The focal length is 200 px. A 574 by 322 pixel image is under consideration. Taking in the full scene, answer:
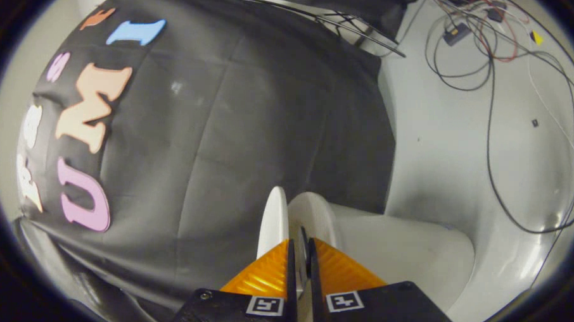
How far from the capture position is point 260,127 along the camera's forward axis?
543 millimetres

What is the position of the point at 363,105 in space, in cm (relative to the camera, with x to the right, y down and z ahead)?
(25.2, -20.7, 61.5)

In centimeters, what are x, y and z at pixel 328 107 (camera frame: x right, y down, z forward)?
(12.2, -18.3, 58.0)

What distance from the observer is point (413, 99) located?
21.29 inches

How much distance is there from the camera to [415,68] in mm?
539

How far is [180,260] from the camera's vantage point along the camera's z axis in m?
0.524

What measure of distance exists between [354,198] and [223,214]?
1.252 ft

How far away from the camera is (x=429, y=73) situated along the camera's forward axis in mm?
464

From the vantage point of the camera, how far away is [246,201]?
1.781 ft

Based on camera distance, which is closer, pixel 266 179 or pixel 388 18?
pixel 266 179

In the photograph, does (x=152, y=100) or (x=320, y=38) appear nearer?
(x=152, y=100)

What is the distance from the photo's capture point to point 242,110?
536 millimetres

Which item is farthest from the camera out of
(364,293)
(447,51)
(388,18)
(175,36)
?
(388,18)

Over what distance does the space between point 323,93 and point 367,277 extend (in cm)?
58.4

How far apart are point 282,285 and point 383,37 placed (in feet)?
3.892

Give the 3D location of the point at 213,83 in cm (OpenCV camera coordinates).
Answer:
(-21.9, -25.5, 52.5)

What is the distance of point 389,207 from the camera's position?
0.539 meters

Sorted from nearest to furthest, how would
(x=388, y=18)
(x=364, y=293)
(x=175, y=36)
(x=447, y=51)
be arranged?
1. (x=364, y=293)
2. (x=447, y=51)
3. (x=175, y=36)
4. (x=388, y=18)

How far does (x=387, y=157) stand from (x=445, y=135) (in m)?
0.227

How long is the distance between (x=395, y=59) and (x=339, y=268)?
93.8 cm

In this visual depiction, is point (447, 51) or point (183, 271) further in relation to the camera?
point (183, 271)

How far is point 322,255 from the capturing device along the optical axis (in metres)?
0.110

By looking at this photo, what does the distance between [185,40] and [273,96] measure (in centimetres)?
40.6
